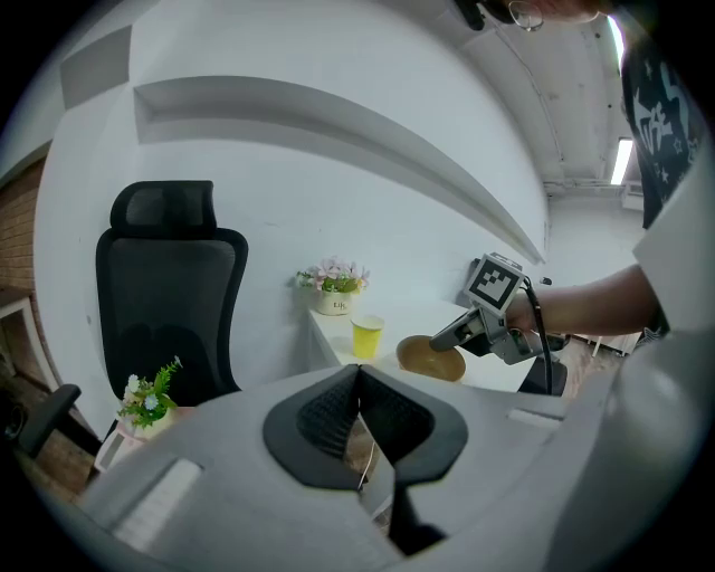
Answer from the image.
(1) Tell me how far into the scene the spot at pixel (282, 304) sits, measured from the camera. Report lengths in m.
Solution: 0.575 m
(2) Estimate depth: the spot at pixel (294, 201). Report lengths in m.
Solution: 0.531 m
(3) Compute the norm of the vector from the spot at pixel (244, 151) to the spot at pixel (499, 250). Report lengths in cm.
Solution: 199.8 cm
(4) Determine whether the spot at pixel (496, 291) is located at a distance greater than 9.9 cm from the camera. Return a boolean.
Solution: True
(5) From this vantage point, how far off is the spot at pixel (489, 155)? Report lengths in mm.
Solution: 799 mm
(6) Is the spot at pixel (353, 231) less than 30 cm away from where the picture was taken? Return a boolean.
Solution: False
